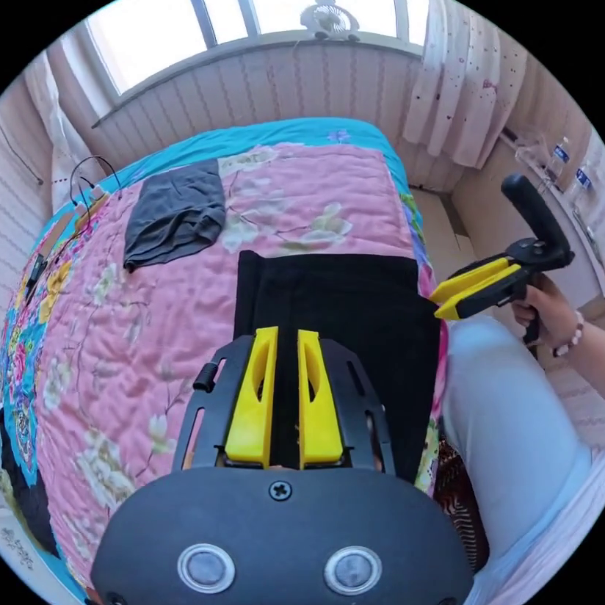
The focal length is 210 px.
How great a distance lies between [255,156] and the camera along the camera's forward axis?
0.473 m

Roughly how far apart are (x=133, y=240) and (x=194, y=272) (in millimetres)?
228

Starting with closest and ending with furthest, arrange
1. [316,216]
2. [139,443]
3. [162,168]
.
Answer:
[139,443], [316,216], [162,168]

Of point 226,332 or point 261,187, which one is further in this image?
point 261,187

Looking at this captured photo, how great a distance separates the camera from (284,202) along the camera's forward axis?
1.208 feet

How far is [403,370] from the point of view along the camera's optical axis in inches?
8.99

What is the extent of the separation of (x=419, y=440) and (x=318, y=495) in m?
0.241

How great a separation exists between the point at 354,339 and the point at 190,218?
1.263 feet

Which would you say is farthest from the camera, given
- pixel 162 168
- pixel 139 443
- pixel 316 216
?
pixel 162 168

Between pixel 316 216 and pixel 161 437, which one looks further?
pixel 316 216

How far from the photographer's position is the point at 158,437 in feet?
0.654

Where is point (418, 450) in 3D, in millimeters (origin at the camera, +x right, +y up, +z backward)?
(147, -175, -191)

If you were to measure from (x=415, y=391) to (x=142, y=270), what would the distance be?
1.650 feet

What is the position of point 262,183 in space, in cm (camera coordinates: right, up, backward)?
(-8.2, 25.7, -40.5)

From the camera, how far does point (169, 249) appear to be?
13.60 inches

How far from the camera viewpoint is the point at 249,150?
1.639 ft

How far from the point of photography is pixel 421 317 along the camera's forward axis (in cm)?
25.4

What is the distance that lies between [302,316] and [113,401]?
0.348 metres

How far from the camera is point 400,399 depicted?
215 mm

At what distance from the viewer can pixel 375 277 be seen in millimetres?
283

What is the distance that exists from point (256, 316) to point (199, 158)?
23.10 inches

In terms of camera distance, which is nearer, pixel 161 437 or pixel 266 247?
pixel 161 437

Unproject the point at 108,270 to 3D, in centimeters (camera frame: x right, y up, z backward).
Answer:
(-46.0, 9.4, -36.1)
